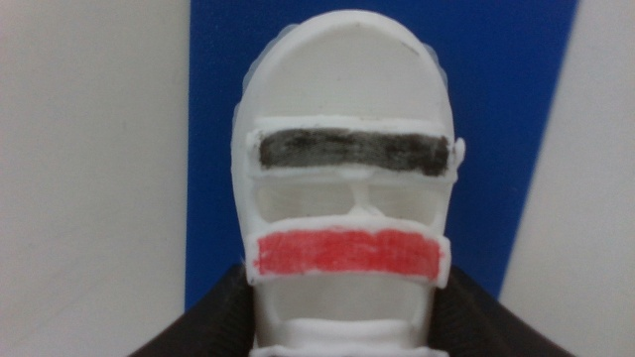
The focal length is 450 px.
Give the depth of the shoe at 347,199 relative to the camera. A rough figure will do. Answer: 10 centimeters
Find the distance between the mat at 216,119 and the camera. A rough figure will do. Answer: 15 centimeters
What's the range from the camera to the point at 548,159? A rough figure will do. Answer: 14 centimeters
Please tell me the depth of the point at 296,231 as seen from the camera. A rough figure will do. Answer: 10 centimeters
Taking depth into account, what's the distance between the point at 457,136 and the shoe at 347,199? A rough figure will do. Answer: 6 centimeters
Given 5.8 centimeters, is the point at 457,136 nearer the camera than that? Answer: no
